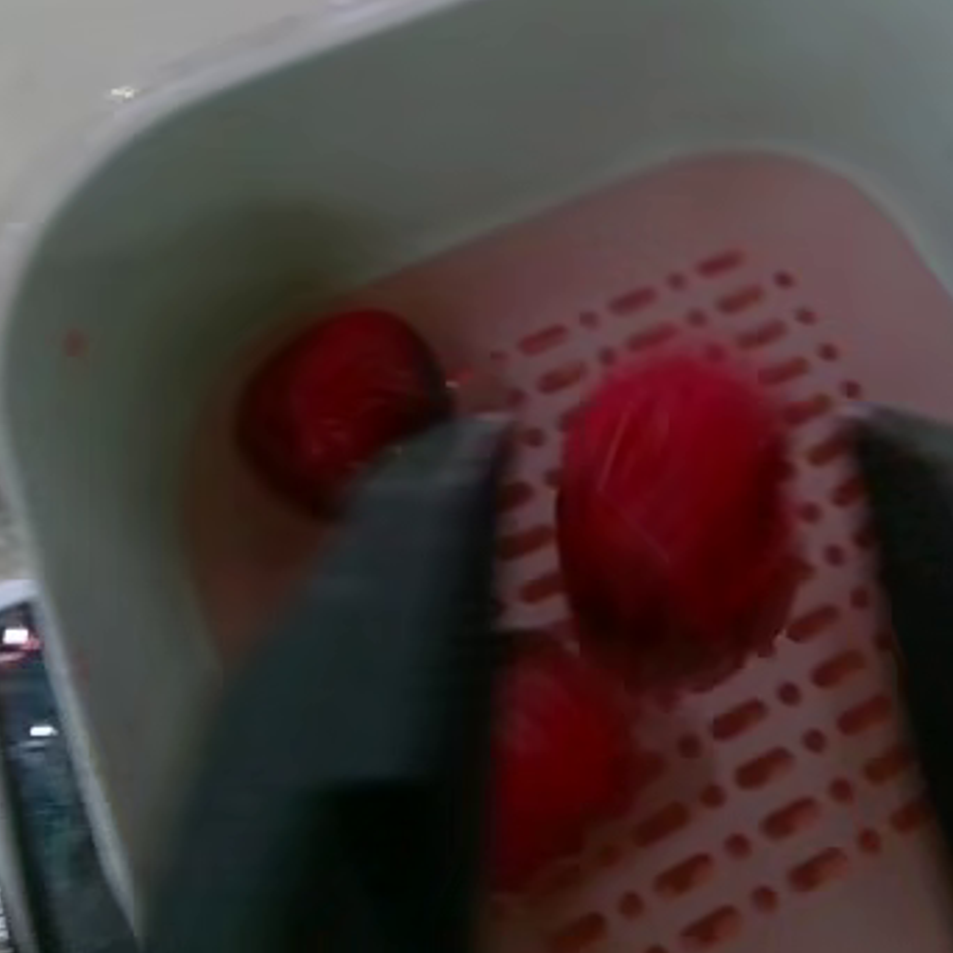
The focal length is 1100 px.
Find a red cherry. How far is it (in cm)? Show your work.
Position in the image: (352, 385)
Opposite edges: (258, 473), (417, 333)
Apparent size = sqrt((417 - 258)^2 + (473 - 333)^2) = 212 px
True size ≈ 3.3 cm
Distance = focal length * true size / apparent size = 1100 * 3.3 / 212 = 17.1 cm
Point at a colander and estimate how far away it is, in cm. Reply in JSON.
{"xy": [792, 121], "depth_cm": 17.8}
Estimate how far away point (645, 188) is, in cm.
18.4
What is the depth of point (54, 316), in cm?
13.2
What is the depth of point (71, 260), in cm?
13.1
